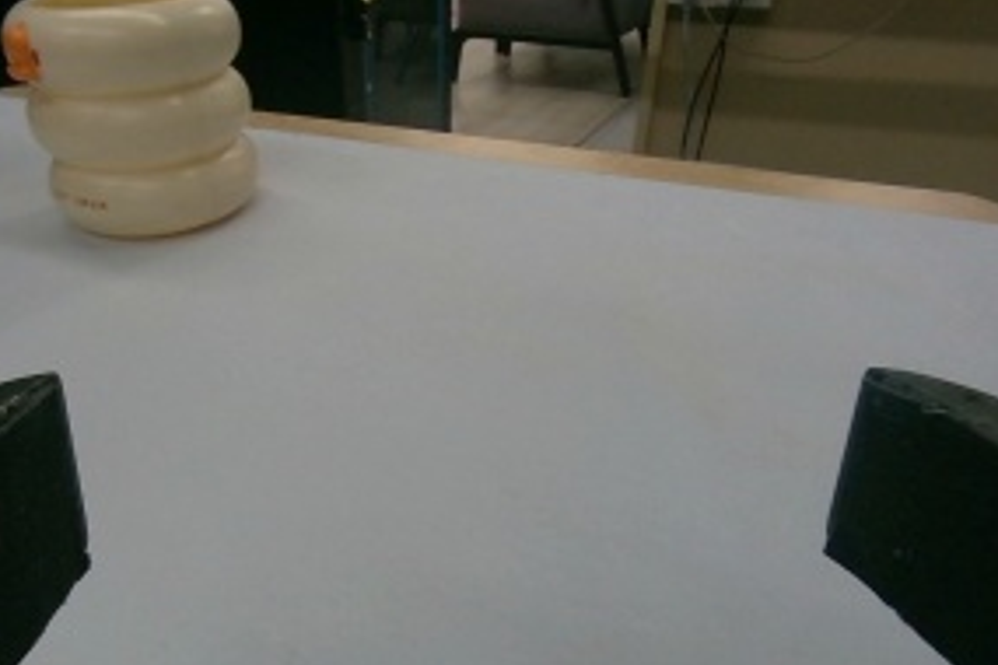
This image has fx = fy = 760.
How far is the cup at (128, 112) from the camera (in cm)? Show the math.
Actual size ~ 9.8 cm
Edges: (29, 121), (249, 102)
Size in the image = sqrt((249 - 29)**2 + (121 - 102)**2) = 221 px
Distance = focal length * actual size / size in the image = 760 * 9.8 / 221 = 33.7 cm
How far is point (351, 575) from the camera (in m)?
0.19
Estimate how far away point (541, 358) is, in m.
0.27
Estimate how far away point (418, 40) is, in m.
1.90
